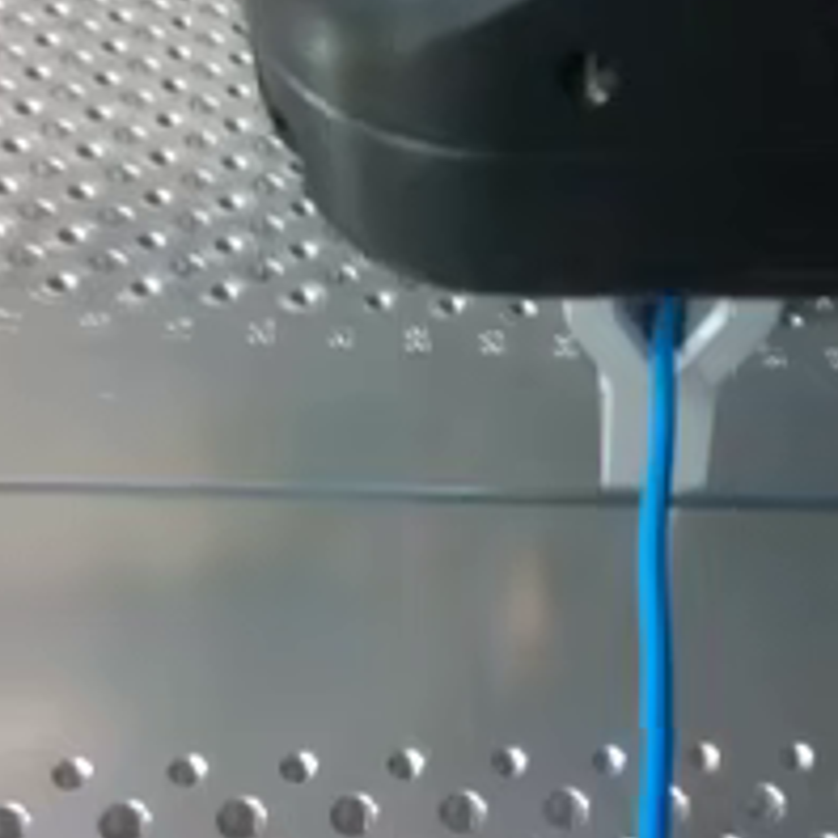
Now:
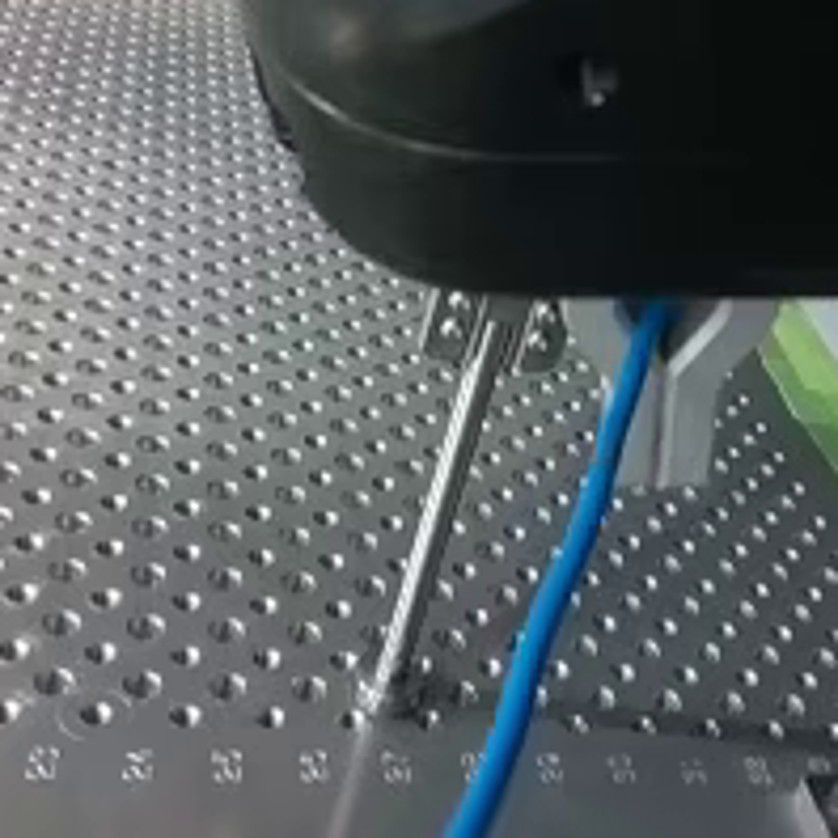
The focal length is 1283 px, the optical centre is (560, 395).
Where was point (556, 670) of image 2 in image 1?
out of view
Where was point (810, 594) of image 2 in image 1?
out of view
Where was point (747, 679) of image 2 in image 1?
out of view
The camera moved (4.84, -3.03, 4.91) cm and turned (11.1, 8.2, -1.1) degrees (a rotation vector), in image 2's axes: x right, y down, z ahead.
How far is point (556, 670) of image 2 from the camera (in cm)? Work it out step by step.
Same point in image 1: out of view, so can't triangulate
Depth by eye ~ 36.0 cm
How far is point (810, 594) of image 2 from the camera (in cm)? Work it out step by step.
Same point in image 1: out of view, so can't triangulate
Depth by eye ~ 42.7 cm
